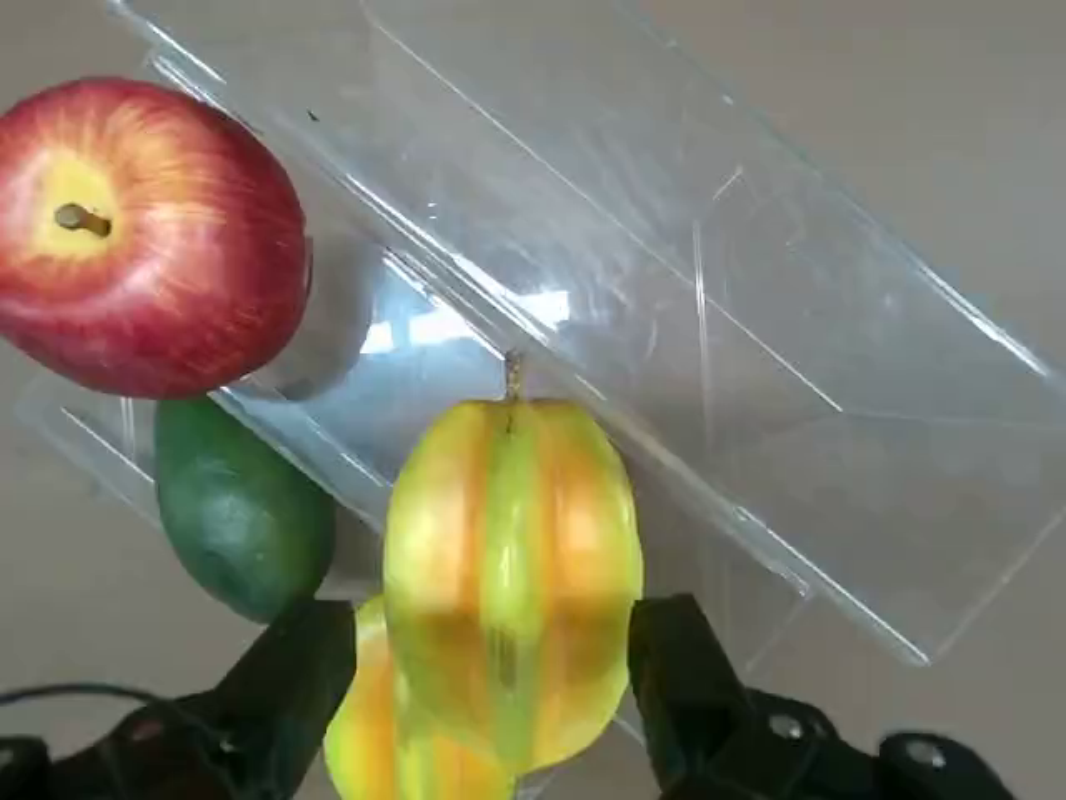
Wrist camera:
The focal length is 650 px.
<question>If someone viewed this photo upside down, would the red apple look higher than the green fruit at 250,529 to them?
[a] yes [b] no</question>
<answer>[b]</answer>
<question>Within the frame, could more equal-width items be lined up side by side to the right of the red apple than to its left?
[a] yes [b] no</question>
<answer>[a]</answer>
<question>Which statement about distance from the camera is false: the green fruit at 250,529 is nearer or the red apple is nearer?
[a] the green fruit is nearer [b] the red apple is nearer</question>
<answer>[a]</answer>
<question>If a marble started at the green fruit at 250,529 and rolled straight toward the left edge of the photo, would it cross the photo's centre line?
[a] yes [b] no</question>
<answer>[b]</answer>
